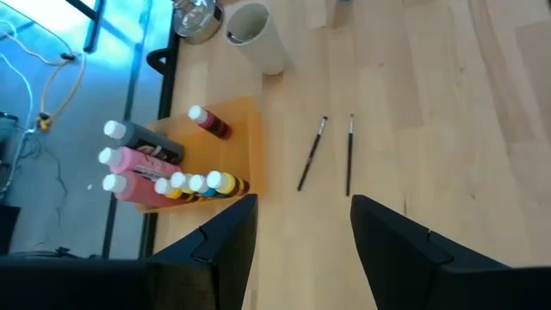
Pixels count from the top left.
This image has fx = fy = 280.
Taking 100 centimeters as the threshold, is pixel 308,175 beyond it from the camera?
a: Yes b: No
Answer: b
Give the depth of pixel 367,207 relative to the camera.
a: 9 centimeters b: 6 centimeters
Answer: a
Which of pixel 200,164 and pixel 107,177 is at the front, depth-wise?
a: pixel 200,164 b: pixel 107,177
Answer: b
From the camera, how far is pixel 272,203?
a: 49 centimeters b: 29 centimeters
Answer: a
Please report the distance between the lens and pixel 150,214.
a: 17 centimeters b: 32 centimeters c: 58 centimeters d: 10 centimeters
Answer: c
